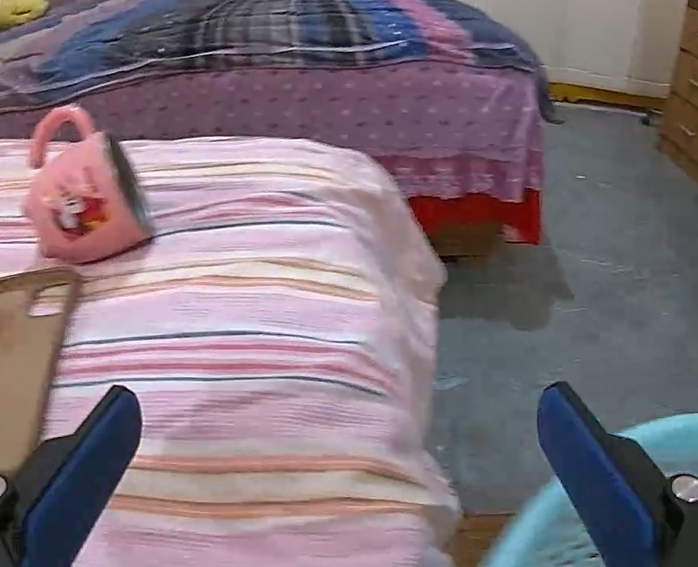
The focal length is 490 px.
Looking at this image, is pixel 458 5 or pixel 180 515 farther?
pixel 458 5

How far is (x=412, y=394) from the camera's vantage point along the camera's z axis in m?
0.271

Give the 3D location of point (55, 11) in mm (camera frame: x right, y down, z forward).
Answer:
(-1174, -1063, 1450)

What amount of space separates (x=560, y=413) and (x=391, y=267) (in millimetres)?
287

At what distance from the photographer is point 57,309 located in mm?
249

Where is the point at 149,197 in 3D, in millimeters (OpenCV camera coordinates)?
(-150, -63, 340)

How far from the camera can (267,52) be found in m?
0.752

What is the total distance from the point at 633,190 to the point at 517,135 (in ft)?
3.071

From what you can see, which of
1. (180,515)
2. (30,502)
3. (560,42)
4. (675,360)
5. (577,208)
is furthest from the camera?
(560,42)

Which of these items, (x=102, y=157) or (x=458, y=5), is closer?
(x=102, y=157)

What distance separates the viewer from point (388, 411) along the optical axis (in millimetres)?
223

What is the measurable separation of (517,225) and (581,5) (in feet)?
5.575

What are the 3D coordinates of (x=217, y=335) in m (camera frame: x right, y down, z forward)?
(-0.065, 0.026, 0.233)

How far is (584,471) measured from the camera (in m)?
0.085

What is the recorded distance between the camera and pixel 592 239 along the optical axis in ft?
3.953

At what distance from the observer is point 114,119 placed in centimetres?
77.8

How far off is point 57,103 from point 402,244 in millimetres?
723

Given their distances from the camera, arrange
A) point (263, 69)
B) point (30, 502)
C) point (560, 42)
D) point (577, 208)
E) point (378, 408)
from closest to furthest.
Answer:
point (30, 502), point (378, 408), point (263, 69), point (577, 208), point (560, 42)

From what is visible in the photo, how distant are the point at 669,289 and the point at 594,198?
0.449 m

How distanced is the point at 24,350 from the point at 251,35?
0.743 metres

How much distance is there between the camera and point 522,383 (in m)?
0.841

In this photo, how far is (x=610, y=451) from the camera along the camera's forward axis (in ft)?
0.264

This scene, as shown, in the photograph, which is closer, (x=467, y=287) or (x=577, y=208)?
(x=467, y=287)
